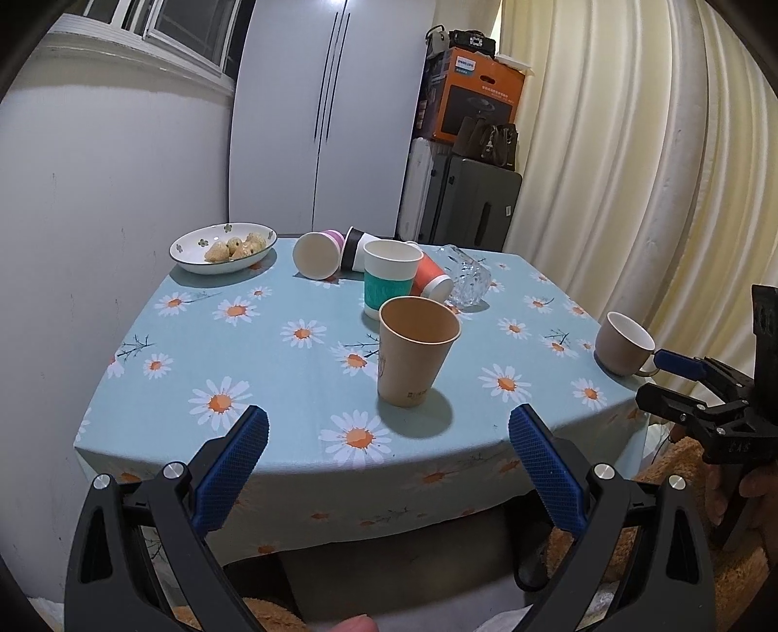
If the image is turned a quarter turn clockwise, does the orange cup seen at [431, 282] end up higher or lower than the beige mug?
higher
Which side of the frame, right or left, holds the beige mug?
right
